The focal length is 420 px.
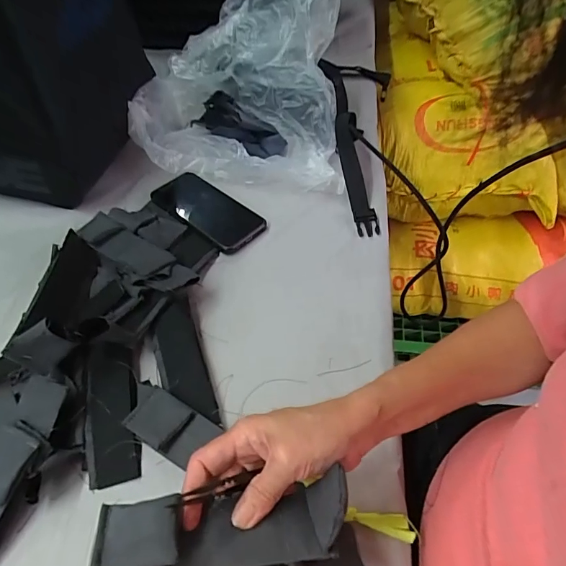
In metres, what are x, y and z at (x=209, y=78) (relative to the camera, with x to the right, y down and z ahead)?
(-0.115, -0.322, 0.657)

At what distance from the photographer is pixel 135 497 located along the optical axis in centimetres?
37.3

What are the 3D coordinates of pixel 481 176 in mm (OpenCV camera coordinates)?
(418, -224, 876)

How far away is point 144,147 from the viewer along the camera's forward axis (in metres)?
0.602

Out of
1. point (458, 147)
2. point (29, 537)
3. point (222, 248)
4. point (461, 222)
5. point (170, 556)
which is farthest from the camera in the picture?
point (461, 222)

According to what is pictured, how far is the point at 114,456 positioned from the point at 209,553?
0.540 ft

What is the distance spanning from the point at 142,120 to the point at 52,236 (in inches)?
8.06

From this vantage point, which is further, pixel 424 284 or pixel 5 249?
pixel 424 284

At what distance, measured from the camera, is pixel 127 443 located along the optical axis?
1.264 ft

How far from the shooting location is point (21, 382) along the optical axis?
416mm

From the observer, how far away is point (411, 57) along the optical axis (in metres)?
0.954

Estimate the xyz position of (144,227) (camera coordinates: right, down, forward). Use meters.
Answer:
(-0.175, -0.071, 0.526)

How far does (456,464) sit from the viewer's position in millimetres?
377

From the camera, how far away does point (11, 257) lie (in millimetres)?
553

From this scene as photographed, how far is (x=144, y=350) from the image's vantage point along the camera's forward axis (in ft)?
1.503

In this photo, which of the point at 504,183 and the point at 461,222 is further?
the point at 461,222

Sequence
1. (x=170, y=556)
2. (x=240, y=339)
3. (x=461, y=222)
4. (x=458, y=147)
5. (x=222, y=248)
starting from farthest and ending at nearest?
1. (x=461, y=222)
2. (x=458, y=147)
3. (x=222, y=248)
4. (x=240, y=339)
5. (x=170, y=556)

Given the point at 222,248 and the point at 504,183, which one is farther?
the point at 504,183

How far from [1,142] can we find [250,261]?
32.9cm

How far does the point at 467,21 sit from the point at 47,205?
81.8cm

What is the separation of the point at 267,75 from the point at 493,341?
0.472 m

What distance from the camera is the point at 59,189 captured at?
55.3 centimetres

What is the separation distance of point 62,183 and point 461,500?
57.1 cm
